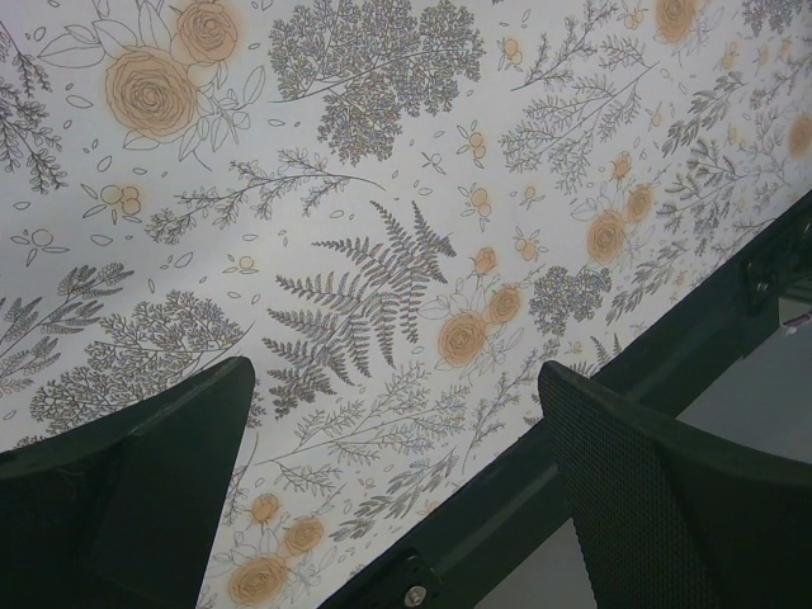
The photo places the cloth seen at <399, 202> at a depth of 12.0in.
